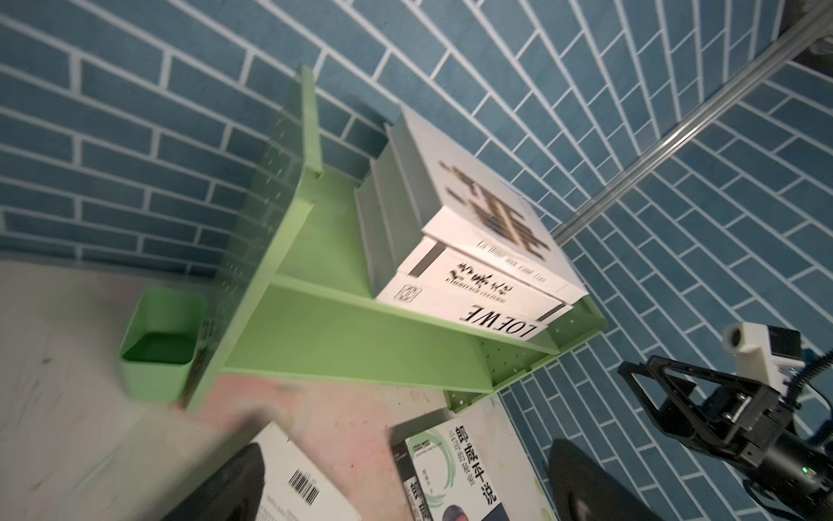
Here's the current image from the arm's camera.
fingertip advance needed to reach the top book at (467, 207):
20.1 cm
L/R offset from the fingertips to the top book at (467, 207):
right by 5.9 cm
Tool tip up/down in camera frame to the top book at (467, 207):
up
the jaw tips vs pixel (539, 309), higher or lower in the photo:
lower
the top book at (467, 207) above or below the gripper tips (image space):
above
